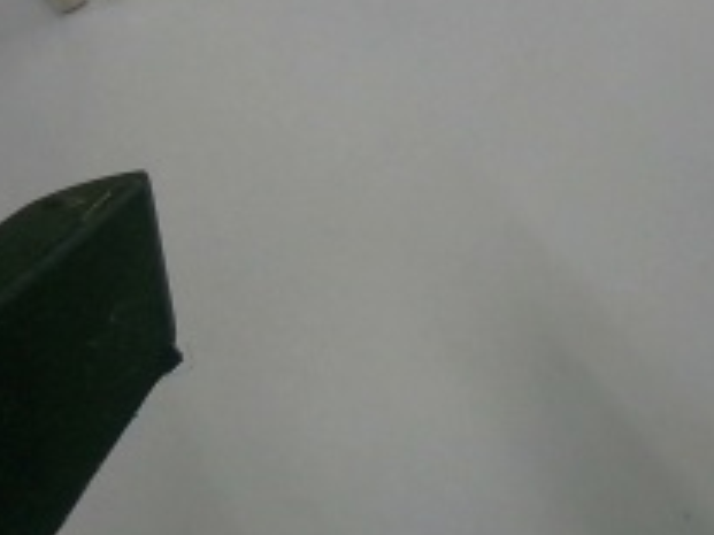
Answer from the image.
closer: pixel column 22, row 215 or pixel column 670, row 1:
pixel column 22, row 215
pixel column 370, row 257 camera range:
20.2 centimetres
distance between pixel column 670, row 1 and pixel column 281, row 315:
15.4 centimetres
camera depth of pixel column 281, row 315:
20.0 centimetres
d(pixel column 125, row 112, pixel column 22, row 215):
17.6 centimetres
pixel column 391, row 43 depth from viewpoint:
23.9 centimetres
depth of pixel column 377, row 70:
23.4 centimetres
